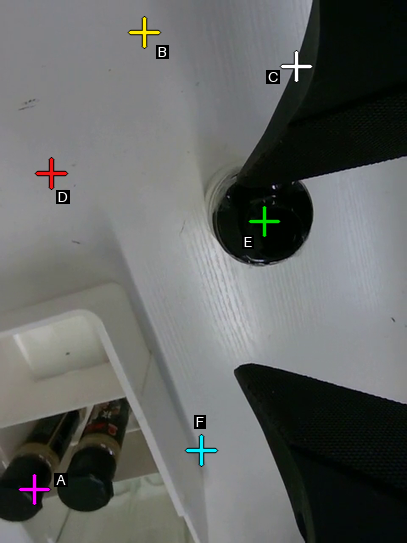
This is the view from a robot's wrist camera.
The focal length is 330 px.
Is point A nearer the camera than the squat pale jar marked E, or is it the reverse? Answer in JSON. {"value": "squat pale jar marked E"}
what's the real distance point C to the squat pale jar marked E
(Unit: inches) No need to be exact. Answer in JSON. {"value_in": 3}
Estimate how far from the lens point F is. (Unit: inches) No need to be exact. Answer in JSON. {"value_in": 15}
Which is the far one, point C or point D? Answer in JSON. {"value": "point D"}
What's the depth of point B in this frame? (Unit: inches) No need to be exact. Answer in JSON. {"value_in": 10}
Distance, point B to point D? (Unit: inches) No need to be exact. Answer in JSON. {"value_in": 5}
